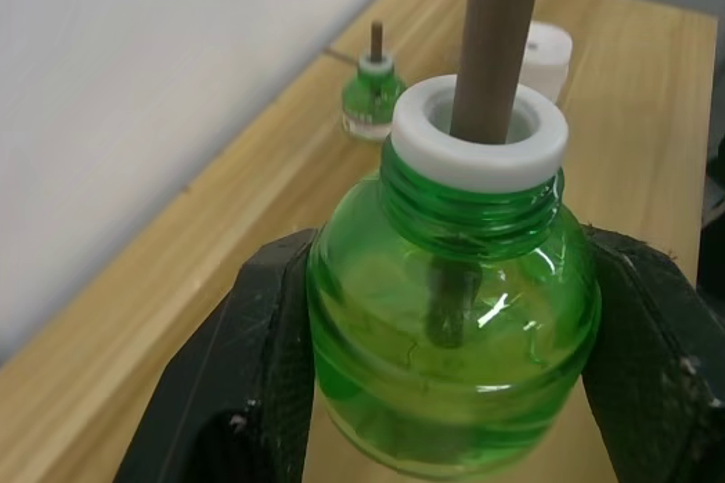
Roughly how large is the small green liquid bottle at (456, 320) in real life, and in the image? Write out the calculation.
Physical size ≈ 5.9 cm
Edges: (426, 81), (476, 477)
Apparent size = √((476 - 426)² + (477 - 81)²) = 399 px
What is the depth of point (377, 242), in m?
0.072
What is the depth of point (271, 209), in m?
0.321
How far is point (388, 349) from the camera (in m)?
0.071
